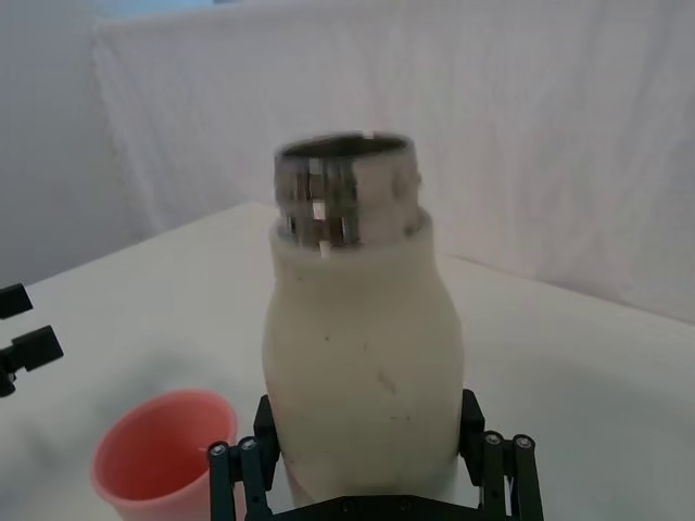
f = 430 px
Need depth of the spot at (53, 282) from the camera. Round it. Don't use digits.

Twenty-one inches.

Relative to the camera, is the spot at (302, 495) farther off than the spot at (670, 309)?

No.

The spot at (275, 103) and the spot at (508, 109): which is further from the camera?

The spot at (275, 103).

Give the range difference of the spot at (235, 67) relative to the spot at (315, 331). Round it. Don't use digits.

Nineteen inches.

